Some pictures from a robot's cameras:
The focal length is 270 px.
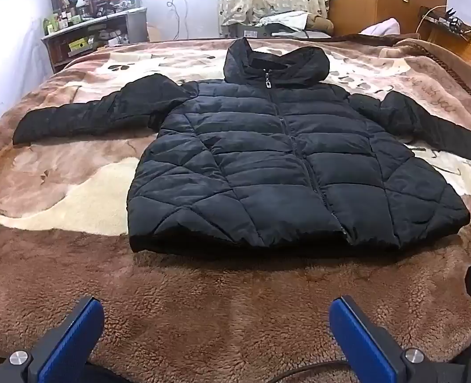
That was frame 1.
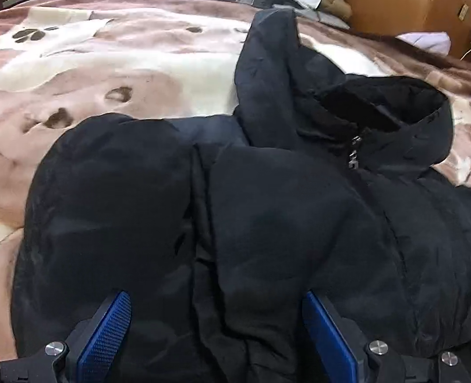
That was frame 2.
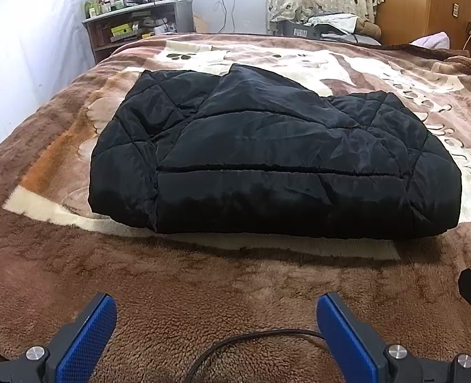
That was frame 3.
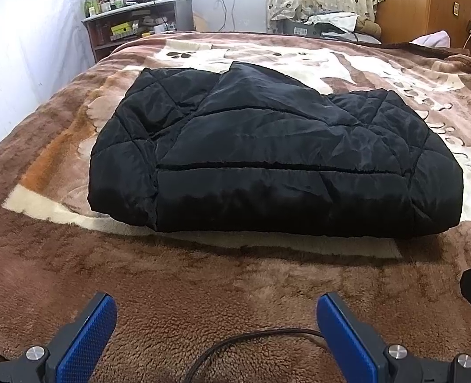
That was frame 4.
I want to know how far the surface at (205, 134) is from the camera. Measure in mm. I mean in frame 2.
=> 218
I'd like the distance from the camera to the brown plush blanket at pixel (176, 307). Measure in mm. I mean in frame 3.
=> 237
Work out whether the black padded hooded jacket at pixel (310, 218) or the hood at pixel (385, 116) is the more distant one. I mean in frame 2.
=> hood
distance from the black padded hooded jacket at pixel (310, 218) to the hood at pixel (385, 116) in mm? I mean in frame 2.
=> 186
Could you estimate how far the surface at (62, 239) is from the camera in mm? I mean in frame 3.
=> 294
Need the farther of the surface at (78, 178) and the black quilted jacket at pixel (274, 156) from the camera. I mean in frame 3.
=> surface at (78, 178)
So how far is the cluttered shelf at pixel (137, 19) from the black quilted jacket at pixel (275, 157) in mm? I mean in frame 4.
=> 1986
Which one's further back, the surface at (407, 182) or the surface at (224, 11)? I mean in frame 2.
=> surface at (224, 11)
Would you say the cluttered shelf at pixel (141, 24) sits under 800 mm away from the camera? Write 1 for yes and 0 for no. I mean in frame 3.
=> 0
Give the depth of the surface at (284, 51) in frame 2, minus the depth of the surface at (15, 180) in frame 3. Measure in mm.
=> -92
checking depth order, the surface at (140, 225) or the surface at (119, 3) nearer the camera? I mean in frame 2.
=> surface at (140, 225)
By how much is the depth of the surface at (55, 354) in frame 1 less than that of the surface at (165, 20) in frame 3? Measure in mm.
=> 1559
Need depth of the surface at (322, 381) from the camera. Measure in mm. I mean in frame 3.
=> 199
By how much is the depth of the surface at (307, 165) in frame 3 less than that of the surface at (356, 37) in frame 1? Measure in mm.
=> 963
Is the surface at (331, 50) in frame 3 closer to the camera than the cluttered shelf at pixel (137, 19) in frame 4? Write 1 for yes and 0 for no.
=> 1
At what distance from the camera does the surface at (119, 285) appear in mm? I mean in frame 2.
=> 106
